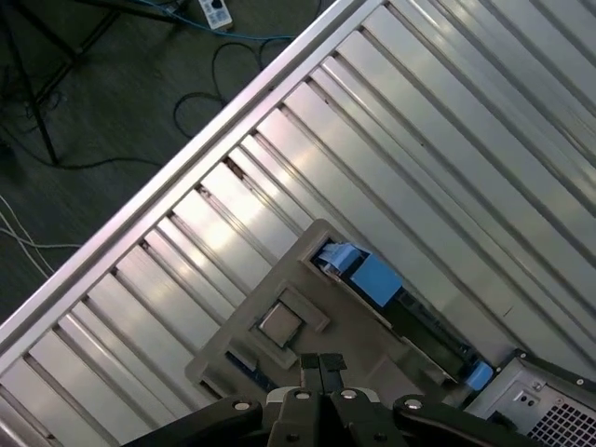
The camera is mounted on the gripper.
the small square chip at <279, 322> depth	14.1 inches.
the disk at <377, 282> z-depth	8.6 inches.
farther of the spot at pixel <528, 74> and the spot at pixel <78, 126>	The spot at pixel <78, 126>.
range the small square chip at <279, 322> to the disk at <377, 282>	6.5 inches.
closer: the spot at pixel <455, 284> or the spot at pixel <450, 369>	The spot at pixel <450, 369>.
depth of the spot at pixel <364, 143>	15.2 inches.
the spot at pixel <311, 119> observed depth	15.2 inches.
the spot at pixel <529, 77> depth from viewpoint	15.5 inches.
